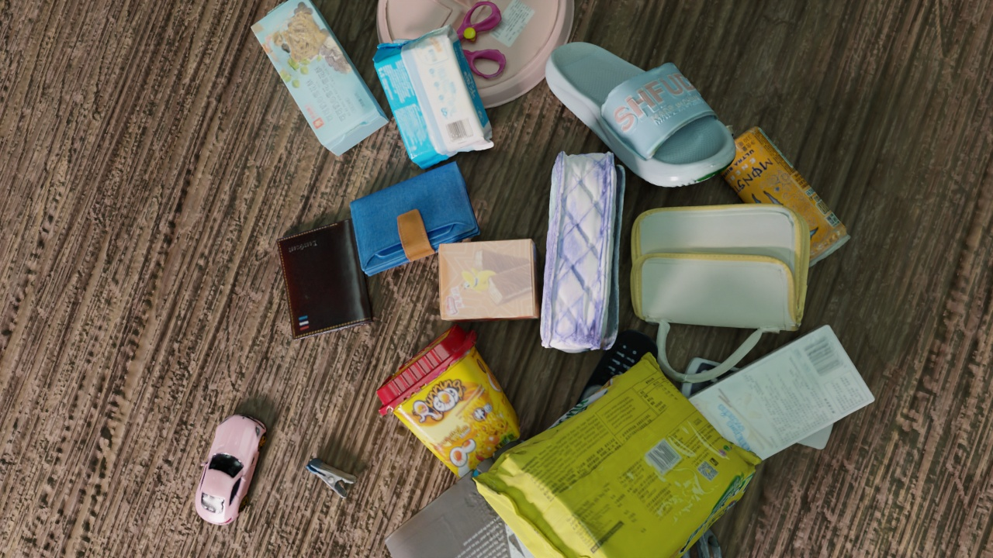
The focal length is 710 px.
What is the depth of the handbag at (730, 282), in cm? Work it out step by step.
Edge pixels: (629, 285), (807, 285)
Actual size ≈ 17.4 cm
Size in pixels = 807 - 629 = 178 px
Distance from the camera = focal length * actual size / size in pixels = 710 * 17.4 / 178 = 69.4 cm
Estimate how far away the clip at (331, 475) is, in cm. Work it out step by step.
Edge pixels: (306, 464), (348, 490)
Actual size ≈ 5.4 cm
Size in pixels = sqrt((348 - 306)^2 + (490 - 464)^2) = 49 px
Distance from the camera = focal length * actual size / size in pixels = 710 * 5.4 / 49 = 78.2 cm
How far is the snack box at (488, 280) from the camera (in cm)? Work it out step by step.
Edge pixels: (438, 280), (536, 280)
Actual size ≈ 10.1 cm
Size in pixels = 536 - 438 = 98 px
Distance from the camera = focal length * actual size / size in pixels = 710 * 10.1 / 98 = 73.2 cm
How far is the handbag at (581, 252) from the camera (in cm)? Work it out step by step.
Edge pixels: (588, 153), (579, 352)
Actual size ≈ 19.8 cm
Size in pixels = sqrt((588 - 579)^2 + (352 - 153)^2) = 199 px
Distance from the camera = focal length * actual size / size in pixels = 710 * 19.8 / 199 = 70.6 cm
